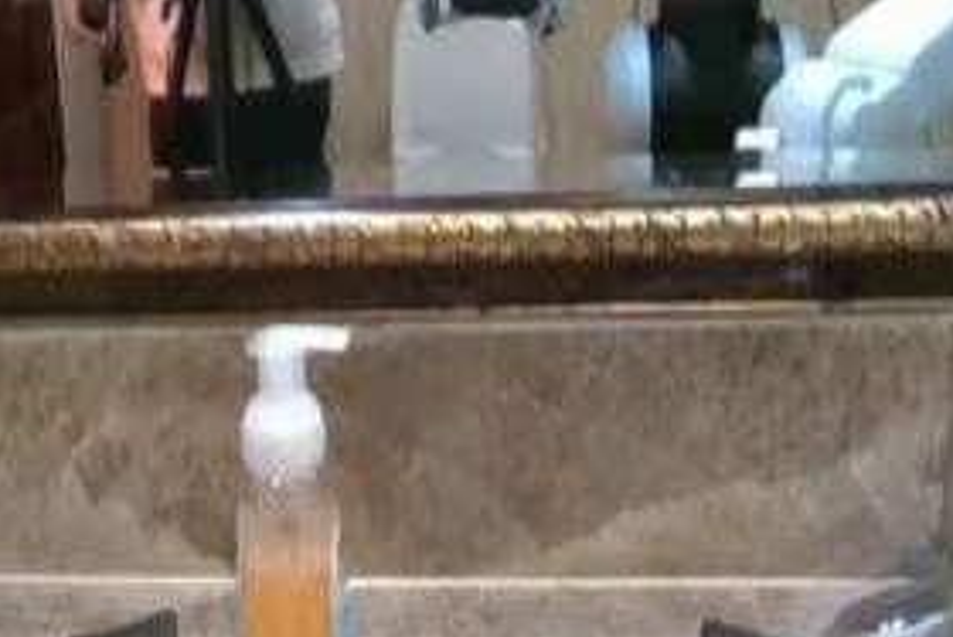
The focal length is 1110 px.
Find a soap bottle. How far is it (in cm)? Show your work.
Location: (284, 522)
Edge pixels: (239, 543), (334, 542)
Span in the image = sqrt((334 - 239)**2 + (543 - 542)**2) = 95 px
True span ~ 4.5 cm
Depth = focal length * true span / span in the image = 1110 * 4.5 / 95 = 52.6 cm
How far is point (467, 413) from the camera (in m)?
0.614
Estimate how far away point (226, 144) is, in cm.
158.6
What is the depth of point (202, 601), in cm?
62.6
